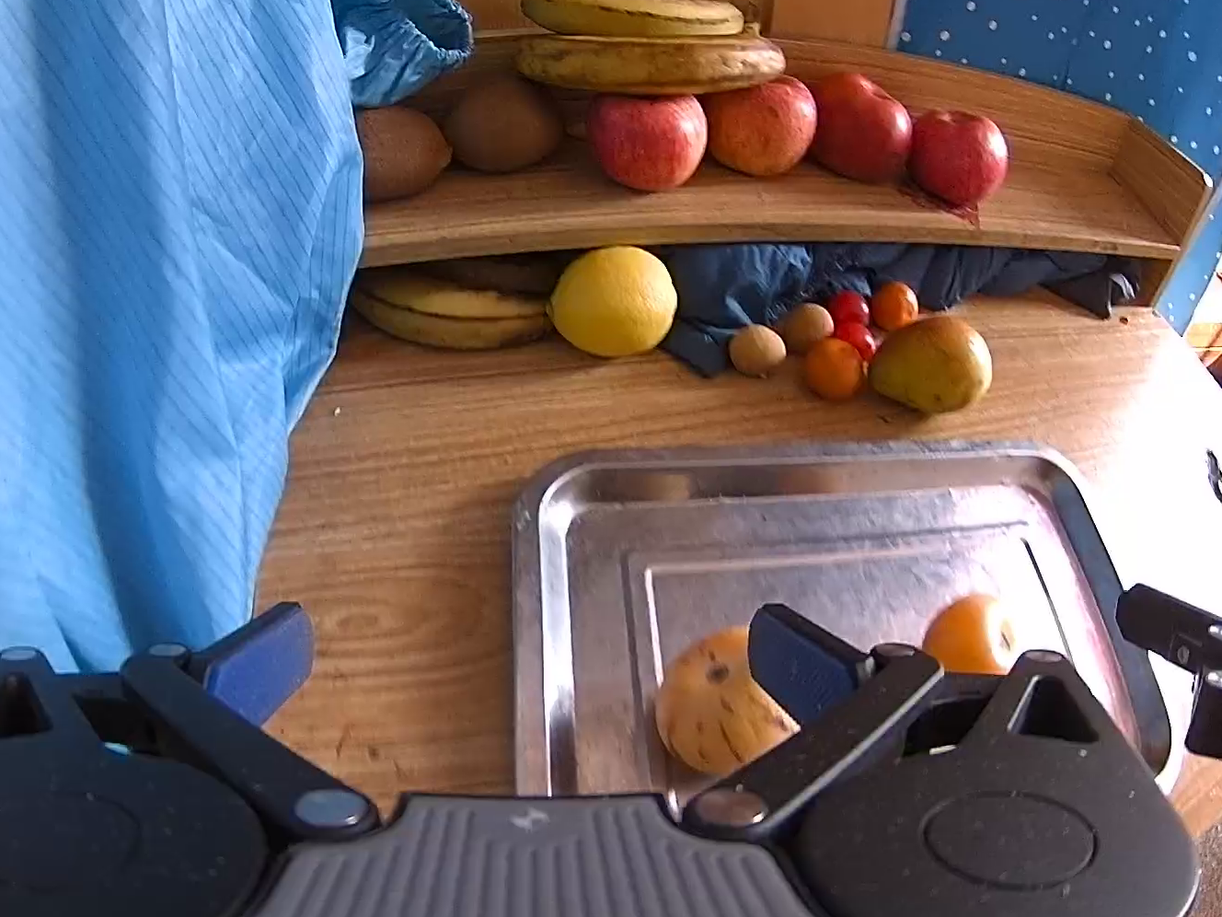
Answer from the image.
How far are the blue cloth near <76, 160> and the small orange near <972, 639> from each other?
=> 34.1 centimetres
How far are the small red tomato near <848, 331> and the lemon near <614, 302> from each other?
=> 13.9 centimetres
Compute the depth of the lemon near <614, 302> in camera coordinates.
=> 32.4 centimetres
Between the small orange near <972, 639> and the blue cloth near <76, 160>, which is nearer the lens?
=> The blue cloth
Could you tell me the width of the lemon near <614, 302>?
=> 6.4 centimetres
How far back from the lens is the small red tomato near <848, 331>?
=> 34.7 centimetres
